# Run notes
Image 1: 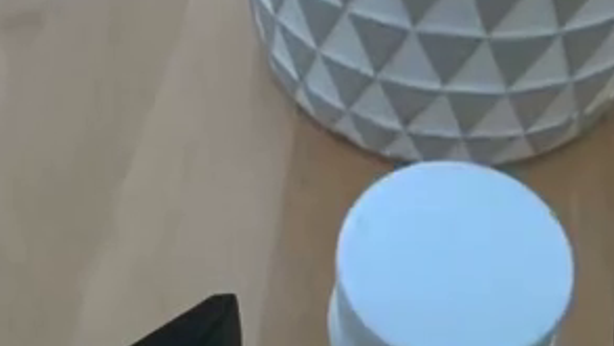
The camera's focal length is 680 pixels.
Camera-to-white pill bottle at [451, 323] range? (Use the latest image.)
Estimated at 3.7 inches.
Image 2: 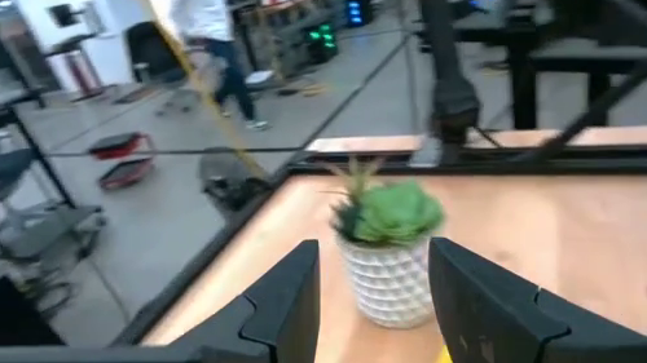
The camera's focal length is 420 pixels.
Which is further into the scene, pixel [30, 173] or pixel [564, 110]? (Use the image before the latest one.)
Looks like pixel [30, 173].
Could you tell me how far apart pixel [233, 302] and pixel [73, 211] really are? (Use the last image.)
Just about 128.8 inches.
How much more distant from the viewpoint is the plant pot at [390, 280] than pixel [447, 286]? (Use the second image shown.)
15.4 inches.
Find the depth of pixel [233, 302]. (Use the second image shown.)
About 2.9 inches.
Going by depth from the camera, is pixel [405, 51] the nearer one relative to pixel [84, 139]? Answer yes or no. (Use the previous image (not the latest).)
Yes.
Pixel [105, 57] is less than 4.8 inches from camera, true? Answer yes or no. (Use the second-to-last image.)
No.
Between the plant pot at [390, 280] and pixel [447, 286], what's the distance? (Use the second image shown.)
Roughly 15.9 inches.
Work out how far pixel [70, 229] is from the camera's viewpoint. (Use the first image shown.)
7.7 inches from the camera.
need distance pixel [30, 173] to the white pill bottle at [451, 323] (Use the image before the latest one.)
About 6.1 inches apart.
